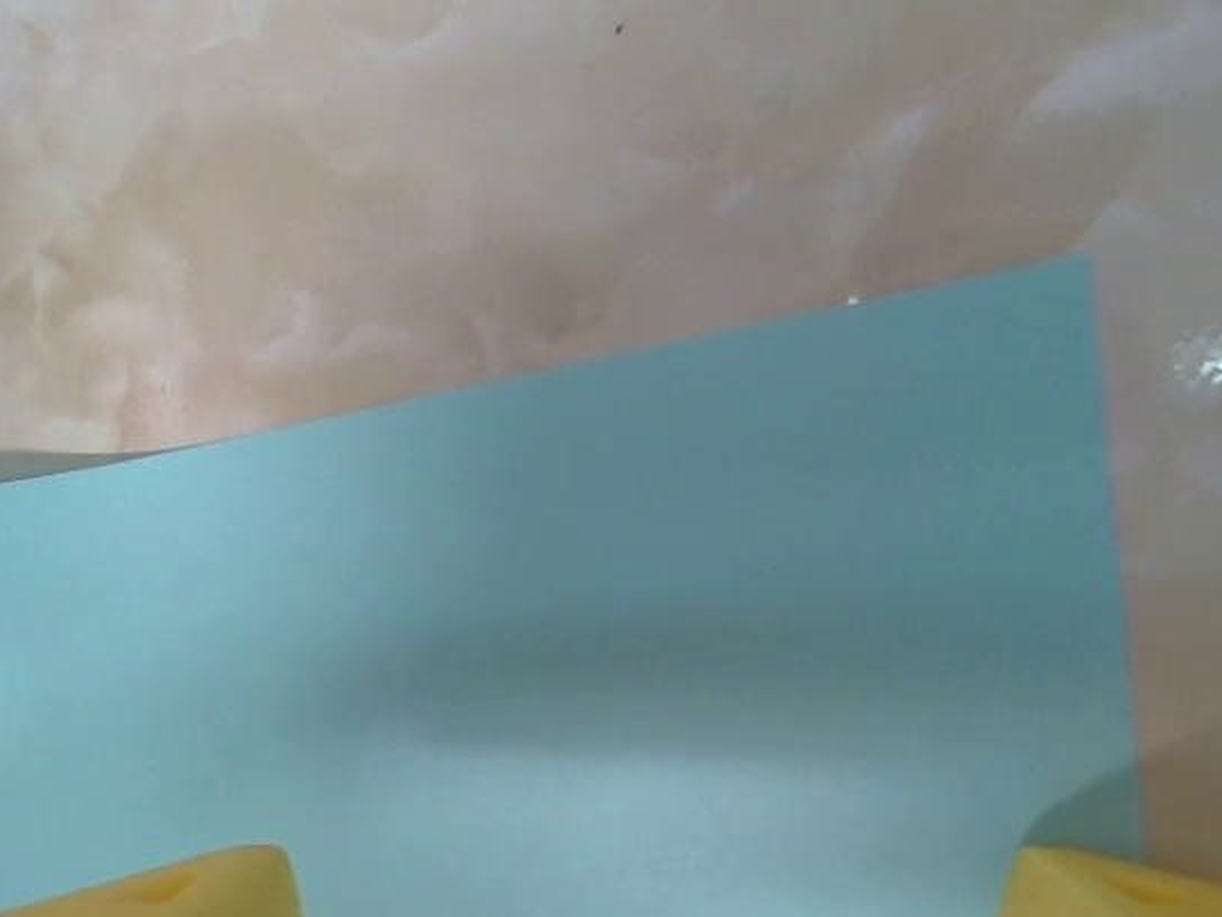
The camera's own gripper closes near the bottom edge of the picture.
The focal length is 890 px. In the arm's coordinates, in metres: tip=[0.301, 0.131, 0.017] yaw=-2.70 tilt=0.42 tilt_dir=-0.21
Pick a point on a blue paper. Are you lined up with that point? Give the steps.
Blue paper: pixel (652, 691)
Going straight down, the gripper lands at: (689, 836)
Offset right in the image ~ -0.004 m
Offset up in the image ~ 0.018 m
Image right, in the arm's axes = (cos(yaw), sin(yaw)) = (cos(-2.70), sin(-2.70)) = (-0.904, -0.427)
Image up, in the arm's axes = (-sin(yaw), cos(yaw)) = (0.427, -0.904)
Move = offset right * image right + offset up * image up = -0.004 * (-0.904, -0.427) + 0.018 * (0.427, -0.904) = (0.011, -0.015) m
Target = tip + move = (0.301, 0.131) + (0.011, -0.015) = (0.312, 0.116) m
Length of the move = sqrt(0.011**2 + (-0.015)**2) = 0.019 m
Lined up (within 0.02 m)? 0.019 < 0.02, so yes
